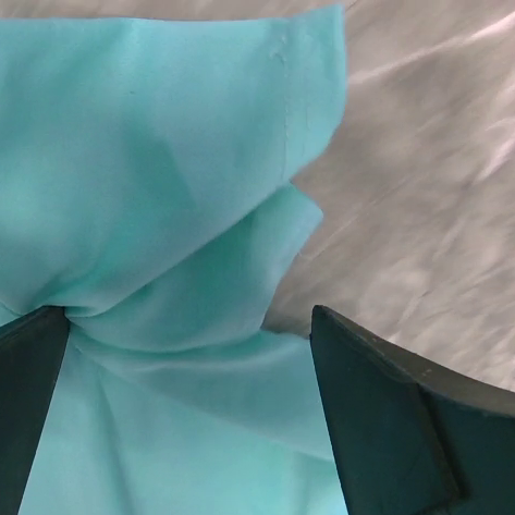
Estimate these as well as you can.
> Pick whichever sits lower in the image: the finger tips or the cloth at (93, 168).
the finger tips
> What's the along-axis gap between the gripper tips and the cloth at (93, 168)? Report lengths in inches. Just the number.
1.1
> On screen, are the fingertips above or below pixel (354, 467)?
above
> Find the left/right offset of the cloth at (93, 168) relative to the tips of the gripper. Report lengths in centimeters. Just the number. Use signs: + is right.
-3.0
